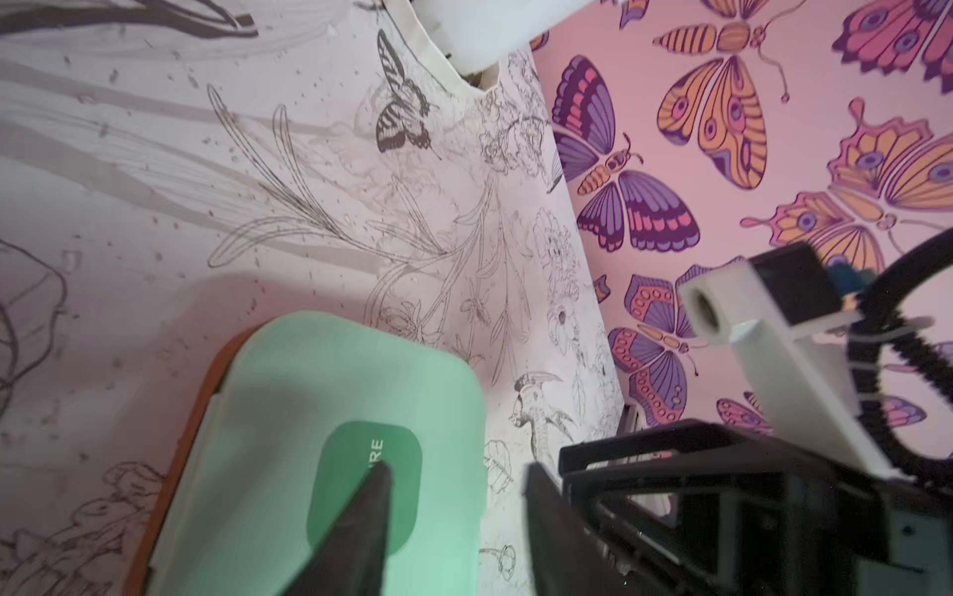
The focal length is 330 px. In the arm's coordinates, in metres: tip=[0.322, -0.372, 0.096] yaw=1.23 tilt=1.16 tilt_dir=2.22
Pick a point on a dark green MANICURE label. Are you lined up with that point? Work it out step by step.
Dark green MANICURE label: at (359, 443)
Where the gripper would land, going straight down: (313, 470)
Gap right in the image ≈ -0.005 m (measured in the arm's xy plane; from this camera angle, the point appears right of the landing spot)
Gap up in the image ≈ 0.010 m
Image right, in the arm's axes = (cos(yaw), sin(yaw)) = (cos(1.23), sin(1.23)) = (0.334, 0.942)
Image up, in the arm's axes = (-sin(yaw), cos(yaw)) = (-0.942, 0.334)
Move = gap right × image right + gap up × image up = -0.005 × (0.334, 0.942) + 0.010 × (-0.942, 0.334) = (-0.011, -0.001) m
New position = tip + move = (0.322, -0.372) + (-0.011, -0.001) = (0.311, -0.373) m
Length of the move = √((-0.011)² + (-0.001)²) = 0.011 m
Lined up (within 0.02 m)? 0.011 < 0.02, so yes
